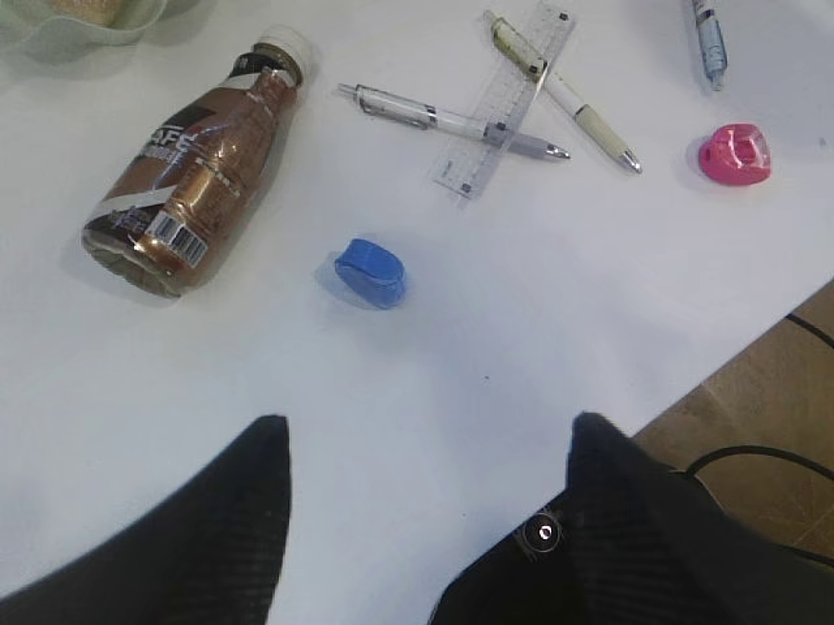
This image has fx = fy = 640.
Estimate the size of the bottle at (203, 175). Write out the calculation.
Real size ≈ 16.7 cm
Edge pixels: (125, 278), (306, 42)
Size in the image = √((306 - 125)² + (278 - 42)²) = 297 px
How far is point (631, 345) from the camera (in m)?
0.367
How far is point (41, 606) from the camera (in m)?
0.063
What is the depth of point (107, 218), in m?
0.297
